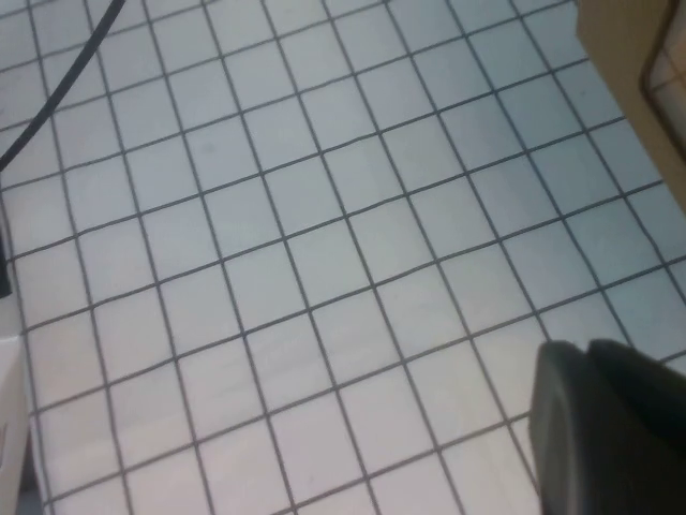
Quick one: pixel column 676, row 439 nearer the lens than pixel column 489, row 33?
Yes
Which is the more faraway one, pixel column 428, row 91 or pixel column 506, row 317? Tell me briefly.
Pixel column 428, row 91 is farther.
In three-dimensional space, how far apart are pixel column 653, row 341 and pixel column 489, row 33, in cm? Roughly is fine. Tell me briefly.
About 23 centimeters, straight-line.
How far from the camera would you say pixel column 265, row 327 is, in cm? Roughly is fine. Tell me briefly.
It's 38 centimeters away.
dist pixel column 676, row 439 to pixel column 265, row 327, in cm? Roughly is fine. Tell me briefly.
The distance is about 31 centimeters.
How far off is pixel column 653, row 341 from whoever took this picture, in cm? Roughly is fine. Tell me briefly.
Estimated at 36 centimeters.
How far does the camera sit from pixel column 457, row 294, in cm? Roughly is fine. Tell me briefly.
That's 38 centimeters.
